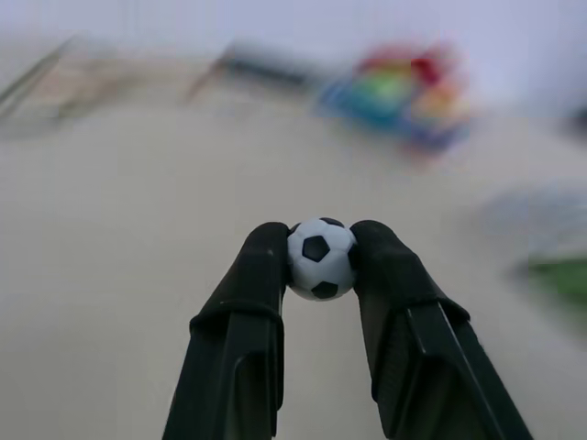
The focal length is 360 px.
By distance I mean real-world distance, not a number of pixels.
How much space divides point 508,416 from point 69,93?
38.2cm

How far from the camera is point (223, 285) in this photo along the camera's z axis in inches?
2.70

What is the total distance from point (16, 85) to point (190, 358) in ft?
1.202

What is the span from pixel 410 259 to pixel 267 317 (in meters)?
0.032

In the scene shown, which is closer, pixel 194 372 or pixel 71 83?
pixel 194 372

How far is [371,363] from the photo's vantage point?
2.80 inches

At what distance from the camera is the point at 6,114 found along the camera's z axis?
267 millimetres

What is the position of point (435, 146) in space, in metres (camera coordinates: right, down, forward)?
(0.153, -0.082, 0.390)

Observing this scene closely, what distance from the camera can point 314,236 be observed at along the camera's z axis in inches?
3.40

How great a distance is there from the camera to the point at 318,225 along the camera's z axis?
89 mm

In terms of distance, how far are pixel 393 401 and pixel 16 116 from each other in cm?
32.4

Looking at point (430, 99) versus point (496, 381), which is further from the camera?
point (430, 99)

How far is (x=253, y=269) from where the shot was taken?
70 mm

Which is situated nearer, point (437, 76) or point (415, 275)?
point (415, 275)

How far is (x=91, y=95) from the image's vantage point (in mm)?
327

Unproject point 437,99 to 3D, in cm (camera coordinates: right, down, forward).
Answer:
(16.1, -13.7, 40.4)

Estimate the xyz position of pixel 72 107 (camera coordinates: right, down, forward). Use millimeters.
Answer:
(-184, -95, 299)

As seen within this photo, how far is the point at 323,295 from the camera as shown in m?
0.084

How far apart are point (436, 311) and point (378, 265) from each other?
0.014 m

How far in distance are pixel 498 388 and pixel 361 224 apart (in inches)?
1.80

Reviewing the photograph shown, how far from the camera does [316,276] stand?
0.082 metres
